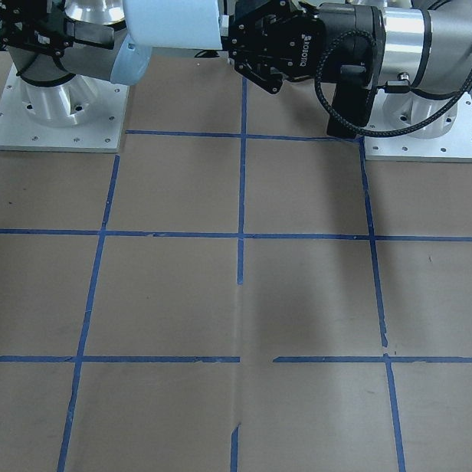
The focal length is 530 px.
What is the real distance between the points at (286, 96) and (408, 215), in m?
0.381
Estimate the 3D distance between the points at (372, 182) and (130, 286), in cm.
49.9
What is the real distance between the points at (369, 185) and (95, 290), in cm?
54.8
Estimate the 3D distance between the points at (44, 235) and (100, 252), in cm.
10.7
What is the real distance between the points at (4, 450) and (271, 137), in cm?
73.3
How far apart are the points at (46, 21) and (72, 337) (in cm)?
50.6
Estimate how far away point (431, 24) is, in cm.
52.0
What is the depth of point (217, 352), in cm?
85.9
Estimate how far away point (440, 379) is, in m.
0.850
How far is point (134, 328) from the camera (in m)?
0.868
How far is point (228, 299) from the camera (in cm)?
90.3
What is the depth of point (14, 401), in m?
0.800
